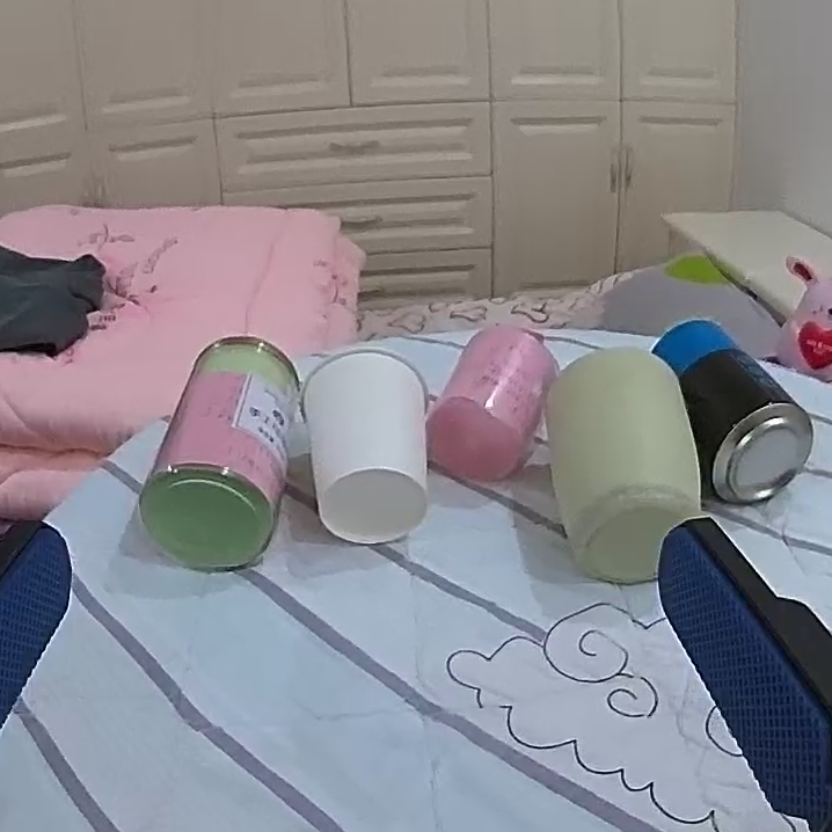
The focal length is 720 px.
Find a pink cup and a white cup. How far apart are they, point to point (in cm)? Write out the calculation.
Pink cup: at (489, 421), depth ≈ 36.7 cm
White cup: at (367, 446), depth ≈ 33.6 cm
Difference in the image plane ≈ 6.4 cm
Depth difference = 36.7 - 33.6 = 3.1 cm
Straight-line distance = sqrt(difference in the image plane^2 + depth difference^2) = sqrt(6.4^2 + 3.1^2) = 7.1 cm
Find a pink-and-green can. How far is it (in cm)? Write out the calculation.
Pixel: (223, 473)
Edge pixels: (163, 436), (286, 470)
Size in the image = sqrt((286 - 163)^2 + (470 - 436)^2) = 128 px
True size ≈ 6.1 cm
Distance = focal length * true size / size in the image = 720 * 6.1 / 128 = 34.3 cm
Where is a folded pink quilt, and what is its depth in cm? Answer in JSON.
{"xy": [53, 371], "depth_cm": 89.7}
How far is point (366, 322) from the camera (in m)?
1.671
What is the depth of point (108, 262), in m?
1.259
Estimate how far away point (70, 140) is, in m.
1.982
